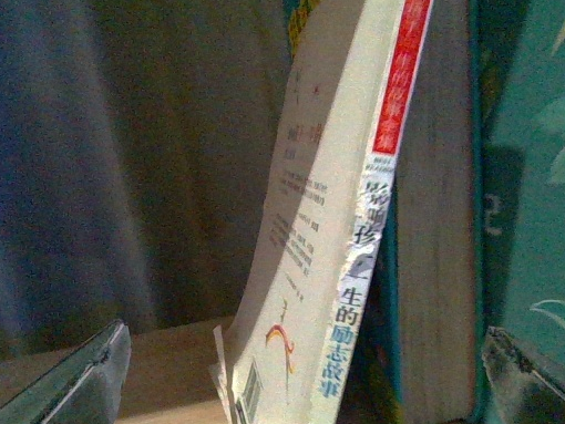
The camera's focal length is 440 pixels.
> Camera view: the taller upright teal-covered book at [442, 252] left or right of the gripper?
Right
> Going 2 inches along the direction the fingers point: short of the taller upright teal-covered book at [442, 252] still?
Yes
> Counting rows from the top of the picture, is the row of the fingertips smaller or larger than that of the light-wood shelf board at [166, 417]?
Smaller
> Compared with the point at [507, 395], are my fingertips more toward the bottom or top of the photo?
Top
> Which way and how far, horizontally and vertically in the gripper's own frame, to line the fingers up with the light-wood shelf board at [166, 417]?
0.075 meters left, 0.176 meters down
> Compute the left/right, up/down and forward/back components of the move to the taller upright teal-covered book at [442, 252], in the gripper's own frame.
0.074 meters right, 0.035 meters down, 0.099 meters forward
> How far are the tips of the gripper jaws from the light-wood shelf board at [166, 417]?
0.226 meters
